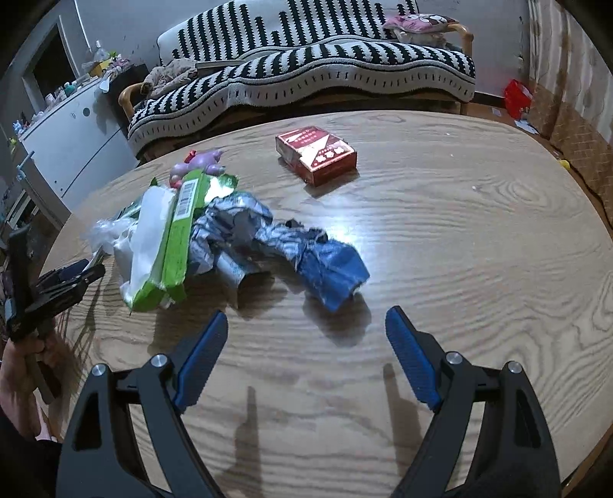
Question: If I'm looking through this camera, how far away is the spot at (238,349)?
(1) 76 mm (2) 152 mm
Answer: 2

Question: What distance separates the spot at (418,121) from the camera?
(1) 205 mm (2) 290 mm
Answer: 2

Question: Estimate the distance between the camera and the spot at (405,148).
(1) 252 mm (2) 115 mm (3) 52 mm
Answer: 1

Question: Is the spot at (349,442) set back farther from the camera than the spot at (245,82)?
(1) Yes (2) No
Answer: 2

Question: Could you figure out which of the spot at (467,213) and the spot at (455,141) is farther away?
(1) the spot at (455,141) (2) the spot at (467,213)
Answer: 1

